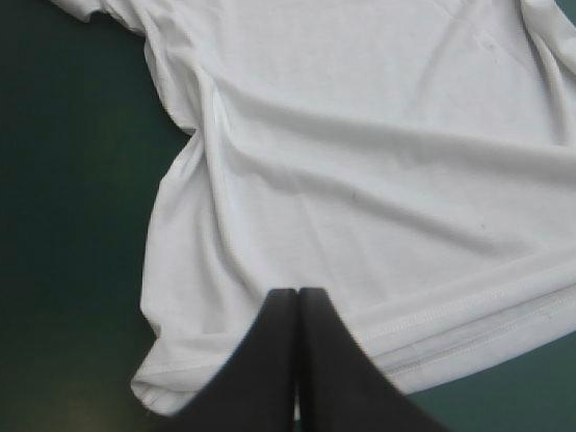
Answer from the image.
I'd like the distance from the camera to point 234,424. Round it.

Roughly 7 cm from the viewpoint.

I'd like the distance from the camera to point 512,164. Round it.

Roughly 37 cm from the viewpoint.

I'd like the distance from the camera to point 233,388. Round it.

Roughly 8 cm from the viewpoint.

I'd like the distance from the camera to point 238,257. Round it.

Roughly 34 cm from the viewpoint.

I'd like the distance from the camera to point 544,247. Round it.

Roughly 34 cm from the viewpoint.

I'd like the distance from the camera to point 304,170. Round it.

Roughly 37 cm from the viewpoint.

